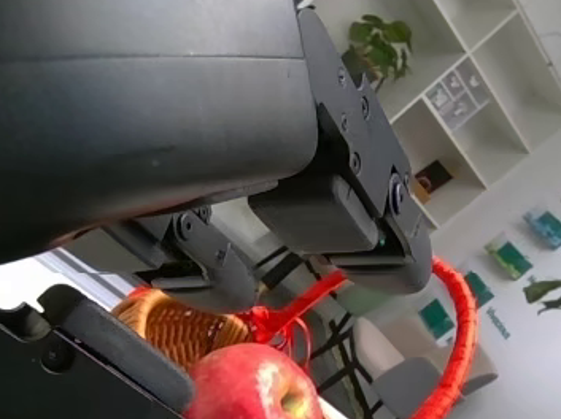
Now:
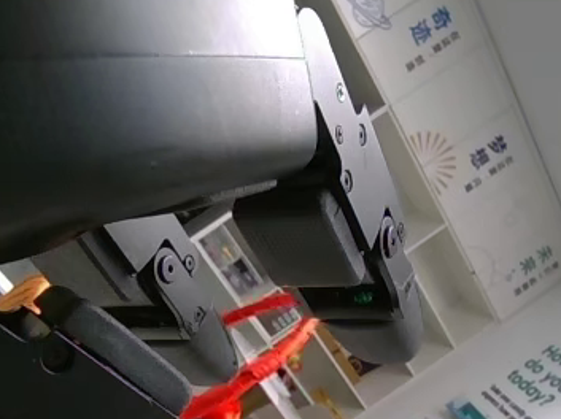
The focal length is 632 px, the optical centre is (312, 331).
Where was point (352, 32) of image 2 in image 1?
out of view
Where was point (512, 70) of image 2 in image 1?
out of view
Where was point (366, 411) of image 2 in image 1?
[438, 230]
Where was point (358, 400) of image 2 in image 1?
[429, 220]
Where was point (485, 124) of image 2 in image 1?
out of view
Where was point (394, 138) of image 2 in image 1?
out of view
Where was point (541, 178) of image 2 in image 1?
out of view
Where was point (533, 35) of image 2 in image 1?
out of view
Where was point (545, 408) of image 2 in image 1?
out of view
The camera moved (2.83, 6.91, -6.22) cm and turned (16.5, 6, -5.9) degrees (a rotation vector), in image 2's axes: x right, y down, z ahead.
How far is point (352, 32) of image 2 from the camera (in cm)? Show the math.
Match in image 1: out of view, so can't triangulate
Depth ≈ 333.2 cm
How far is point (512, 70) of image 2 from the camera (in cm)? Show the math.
Match in image 1: out of view, so can't triangulate
Depth ≈ 351.0 cm
